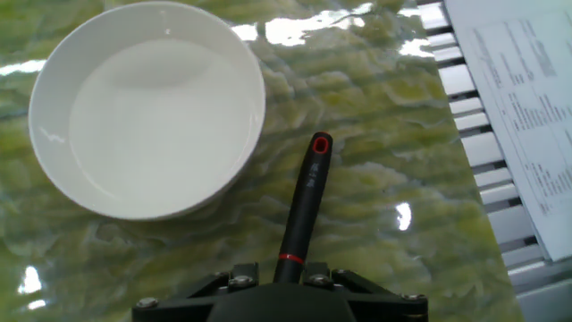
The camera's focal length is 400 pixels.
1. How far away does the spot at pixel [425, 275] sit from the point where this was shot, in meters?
0.379 meters.
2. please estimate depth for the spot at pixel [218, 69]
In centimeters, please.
37.8 centimeters.
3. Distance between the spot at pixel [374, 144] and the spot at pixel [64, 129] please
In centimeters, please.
28.3 centimeters.
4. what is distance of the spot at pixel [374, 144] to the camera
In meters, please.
0.409 meters.
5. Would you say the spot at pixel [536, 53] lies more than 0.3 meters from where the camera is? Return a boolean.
True
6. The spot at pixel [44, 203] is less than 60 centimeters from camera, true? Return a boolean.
True
